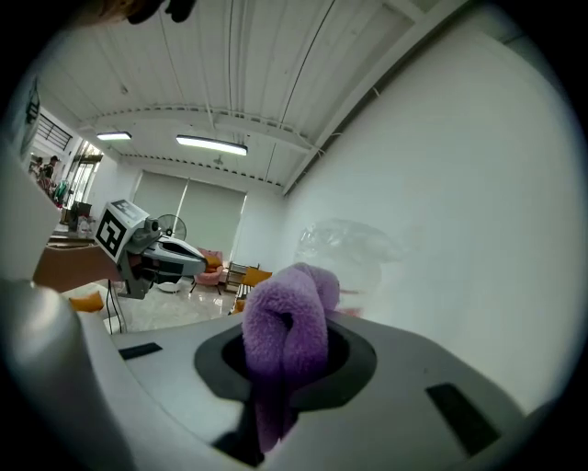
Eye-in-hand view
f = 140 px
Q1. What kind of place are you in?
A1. A large white-walled indoor workspace

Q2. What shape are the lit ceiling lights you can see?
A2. They are long, narrow rectangles.

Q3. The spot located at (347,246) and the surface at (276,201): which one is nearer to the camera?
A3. the spot located at (347,246)

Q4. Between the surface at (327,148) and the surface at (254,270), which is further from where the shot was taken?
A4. the surface at (254,270)

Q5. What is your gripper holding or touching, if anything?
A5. It appears to be holding a fuzzy purple cloth.

